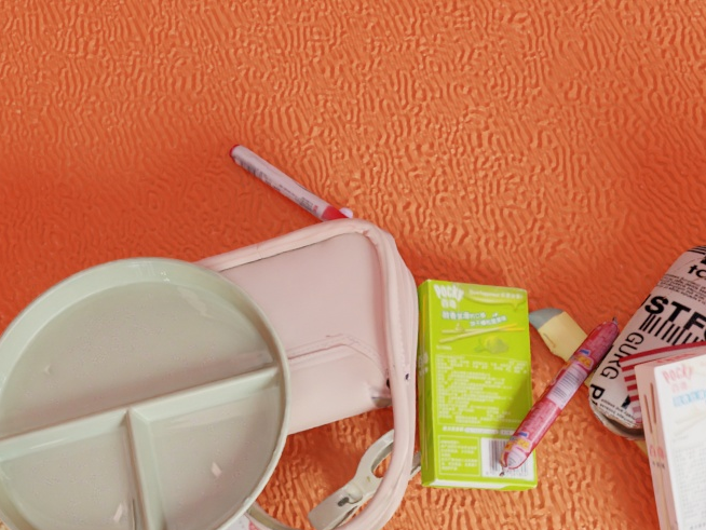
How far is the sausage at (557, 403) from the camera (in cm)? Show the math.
Edge pixels: (615, 320), (503, 467)
True size across the line of sight ≈ 13.7 cm
Size in the image = sqrt((615 - 503)^2 + (467 - 320)^2) = 185 px
Focal length ≈ 990 px
Depth = focal length * true size / size in the image = 990 * 13.7 / 185 = 73.3 cm
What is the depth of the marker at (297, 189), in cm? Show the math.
Edge pixels: (231, 150), (342, 218)
True size across the line of sight ≈ 10.9 cm
Size in the image = sqrt((342 - 231)^2 + (218 - 150)^2) = 130 px
Depth = focal length * true size / size in the image = 990 * 10.9 / 130 = 83.0 cm
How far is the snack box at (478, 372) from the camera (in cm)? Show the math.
Edge pixels: (471, 283), (479, 488)
True size across the line of sight ≈ 15.5 cm
Size in the image = sqrt((479 - 471)^2 + (488 - 283)^2) = 205 px
Depth = focal length * true size / size in the image = 990 * 15.5 / 205 = 74.9 cm
